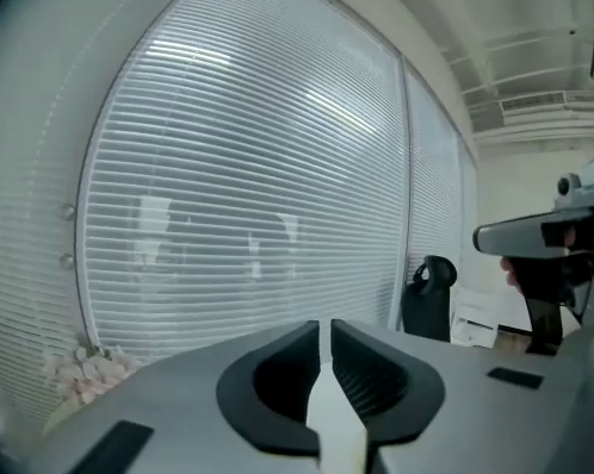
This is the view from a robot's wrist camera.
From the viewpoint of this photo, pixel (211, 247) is 39.5 centimeters away.
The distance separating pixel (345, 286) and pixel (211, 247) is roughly 43.3 centimeters.
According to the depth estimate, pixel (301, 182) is 49.0 centimeters from the camera.
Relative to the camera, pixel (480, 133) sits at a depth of 162.9 centimeters.
